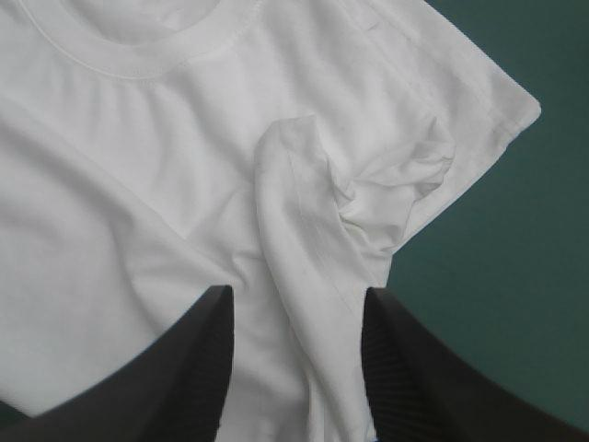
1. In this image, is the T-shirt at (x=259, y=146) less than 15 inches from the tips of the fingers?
yes
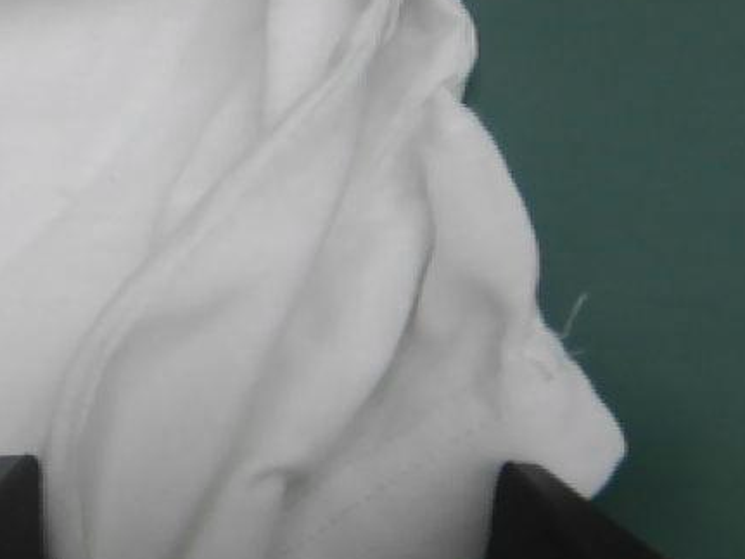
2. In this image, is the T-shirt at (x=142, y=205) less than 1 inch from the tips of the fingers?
no
